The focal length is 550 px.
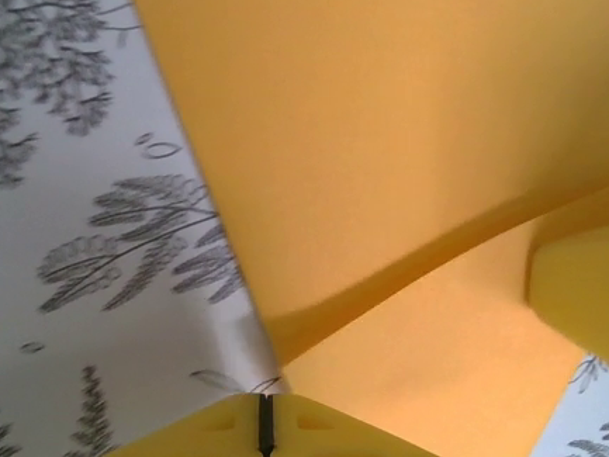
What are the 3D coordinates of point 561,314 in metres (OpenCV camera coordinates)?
(0.050, 0.017, 0.112)

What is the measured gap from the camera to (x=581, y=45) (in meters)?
0.123

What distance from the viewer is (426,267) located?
11.3 centimetres

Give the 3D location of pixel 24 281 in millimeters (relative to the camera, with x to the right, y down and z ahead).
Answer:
(-46, 9, 86)

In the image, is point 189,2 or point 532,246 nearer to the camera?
point 189,2

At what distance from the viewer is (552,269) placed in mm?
113

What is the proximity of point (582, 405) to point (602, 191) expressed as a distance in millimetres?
62

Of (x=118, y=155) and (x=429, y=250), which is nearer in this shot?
(x=118, y=155)

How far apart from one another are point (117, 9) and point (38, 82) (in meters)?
0.017

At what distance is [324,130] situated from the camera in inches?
4.01

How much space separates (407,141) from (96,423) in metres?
0.078

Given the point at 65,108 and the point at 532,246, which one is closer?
the point at 65,108

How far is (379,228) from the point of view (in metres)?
0.109

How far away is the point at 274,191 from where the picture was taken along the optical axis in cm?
10.1

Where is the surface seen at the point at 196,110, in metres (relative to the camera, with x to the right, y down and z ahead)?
(-0.019, -0.021, 0.094)

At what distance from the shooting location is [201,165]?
0.096 m

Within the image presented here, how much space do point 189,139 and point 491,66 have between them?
0.063 m

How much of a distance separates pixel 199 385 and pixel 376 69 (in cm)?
6.8

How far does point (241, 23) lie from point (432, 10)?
39 mm

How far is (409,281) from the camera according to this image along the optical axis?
0.368 feet

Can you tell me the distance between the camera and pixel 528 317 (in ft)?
0.407
